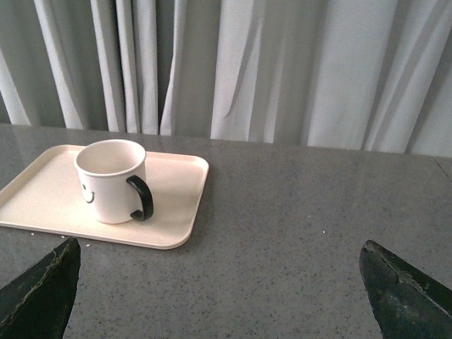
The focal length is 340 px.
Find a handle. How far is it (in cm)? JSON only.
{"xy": [142, 215], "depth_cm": 43.6}
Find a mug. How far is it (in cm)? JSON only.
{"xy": [110, 165], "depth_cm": 49.3}
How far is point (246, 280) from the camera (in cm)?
38.7
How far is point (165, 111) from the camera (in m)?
0.67
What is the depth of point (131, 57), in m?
0.62
